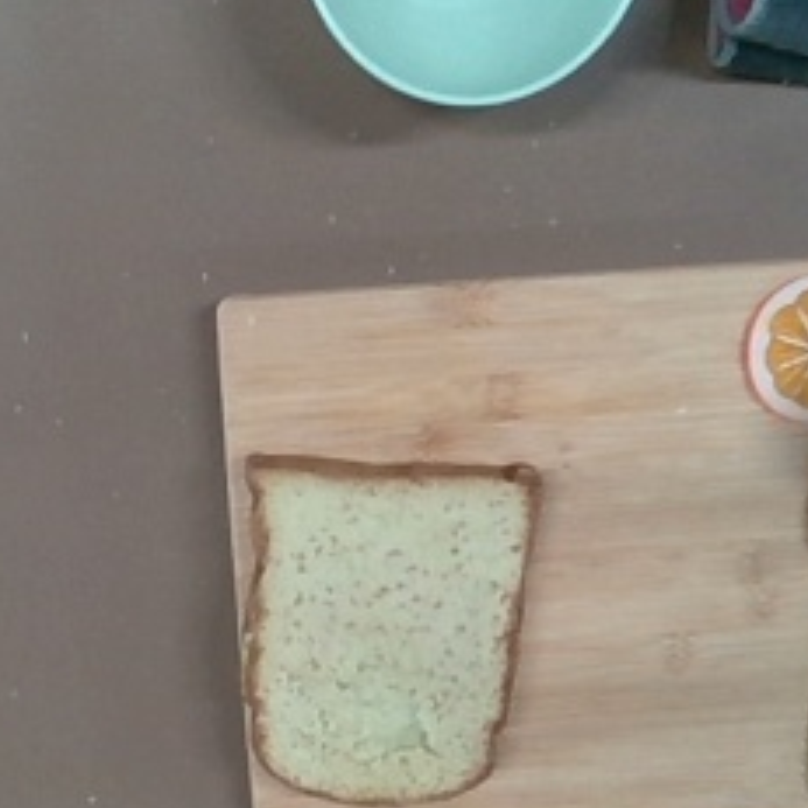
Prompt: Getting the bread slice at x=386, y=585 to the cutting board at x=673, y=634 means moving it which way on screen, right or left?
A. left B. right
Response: B

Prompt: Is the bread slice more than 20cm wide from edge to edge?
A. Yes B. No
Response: B

